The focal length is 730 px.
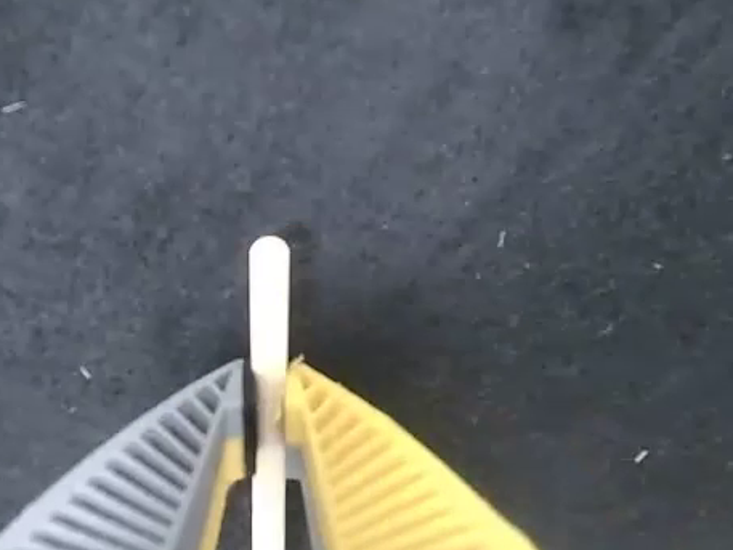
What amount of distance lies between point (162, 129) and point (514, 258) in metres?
0.06

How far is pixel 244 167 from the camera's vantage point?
10.8 centimetres

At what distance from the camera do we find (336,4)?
0.10m

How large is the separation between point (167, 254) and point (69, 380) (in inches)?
1.16

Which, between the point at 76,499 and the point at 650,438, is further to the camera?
the point at 650,438

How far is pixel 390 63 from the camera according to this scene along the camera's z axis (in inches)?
4.16

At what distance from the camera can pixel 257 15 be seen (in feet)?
0.33

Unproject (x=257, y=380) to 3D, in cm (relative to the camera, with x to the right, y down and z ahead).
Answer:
(-1.8, 1.8, 12.0)

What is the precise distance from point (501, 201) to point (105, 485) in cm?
7.1

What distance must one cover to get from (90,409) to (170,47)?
0.06 metres

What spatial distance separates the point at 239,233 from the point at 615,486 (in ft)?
0.27

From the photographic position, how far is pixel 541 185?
0.376 feet

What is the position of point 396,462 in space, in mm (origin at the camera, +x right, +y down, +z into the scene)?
(4, 26, 103)

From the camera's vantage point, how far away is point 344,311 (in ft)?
0.39

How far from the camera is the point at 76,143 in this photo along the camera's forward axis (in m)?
0.11

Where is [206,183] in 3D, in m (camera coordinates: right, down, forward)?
(-0.024, -0.014, 0.108)

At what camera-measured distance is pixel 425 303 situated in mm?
119

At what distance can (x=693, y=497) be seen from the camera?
0.14 m

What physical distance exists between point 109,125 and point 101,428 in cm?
5.3
